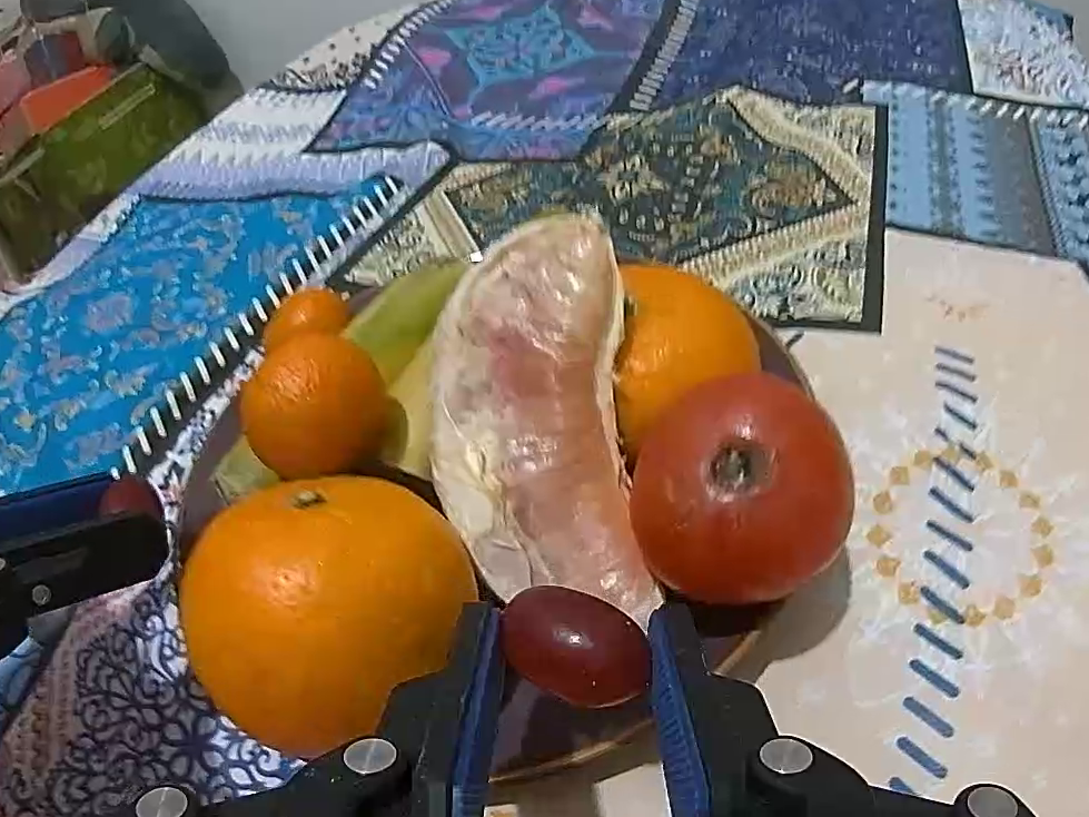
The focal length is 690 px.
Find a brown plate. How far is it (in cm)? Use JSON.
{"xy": [546, 735], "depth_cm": 13.8}
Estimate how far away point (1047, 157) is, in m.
0.268
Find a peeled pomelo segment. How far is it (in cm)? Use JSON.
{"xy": [528, 463], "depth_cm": 15.6}
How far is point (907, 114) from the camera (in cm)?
30.0
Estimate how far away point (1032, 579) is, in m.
0.149
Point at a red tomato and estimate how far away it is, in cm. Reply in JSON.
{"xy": [744, 473], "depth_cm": 12.6}
